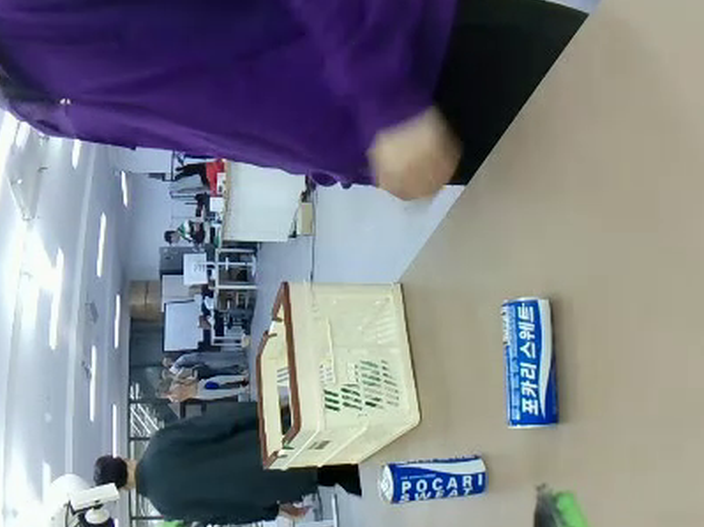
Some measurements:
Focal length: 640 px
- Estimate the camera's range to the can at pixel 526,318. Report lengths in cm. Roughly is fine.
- 59 centimetres.
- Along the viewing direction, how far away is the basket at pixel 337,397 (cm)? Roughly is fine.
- 81 centimetres.
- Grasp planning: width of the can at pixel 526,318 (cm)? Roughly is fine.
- 5 centimetres.
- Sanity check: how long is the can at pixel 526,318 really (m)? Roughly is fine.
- 0.12 metres.
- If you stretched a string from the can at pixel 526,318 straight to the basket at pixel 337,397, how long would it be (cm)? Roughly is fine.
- 31 centimetres.
